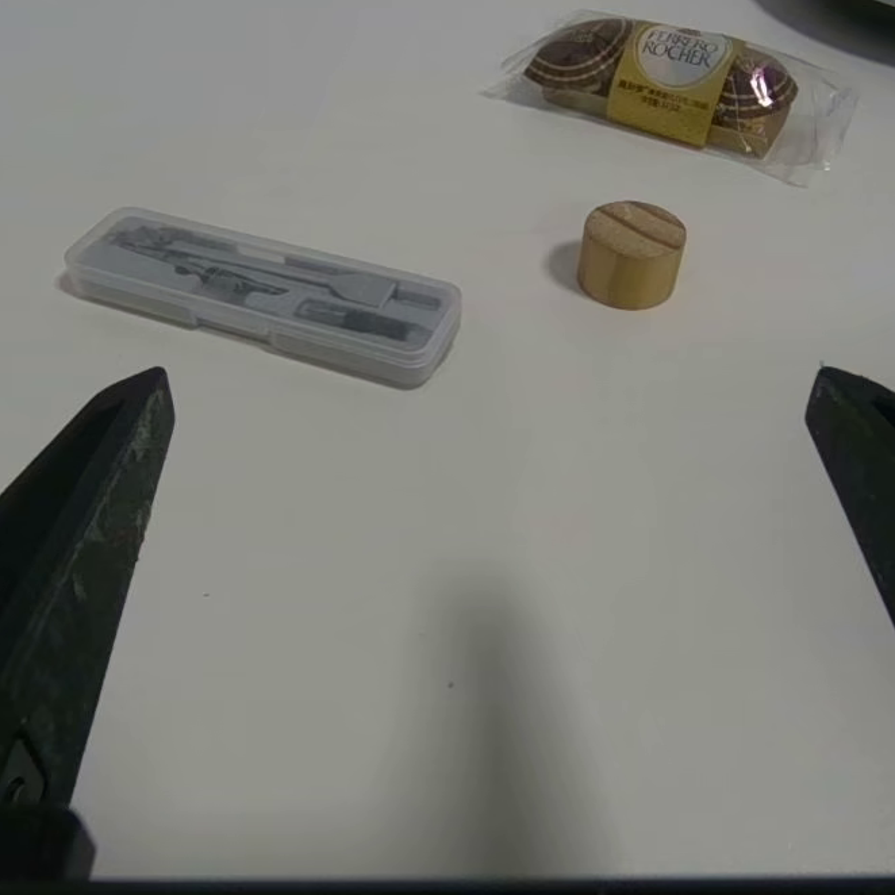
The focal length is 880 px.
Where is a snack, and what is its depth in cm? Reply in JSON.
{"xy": [710, 92], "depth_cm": 33.6}
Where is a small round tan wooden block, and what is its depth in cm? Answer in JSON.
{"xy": [632, 237], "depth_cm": 27.1}
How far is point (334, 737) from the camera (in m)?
0.185
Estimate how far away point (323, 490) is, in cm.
23.0
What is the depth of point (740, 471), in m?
0.233
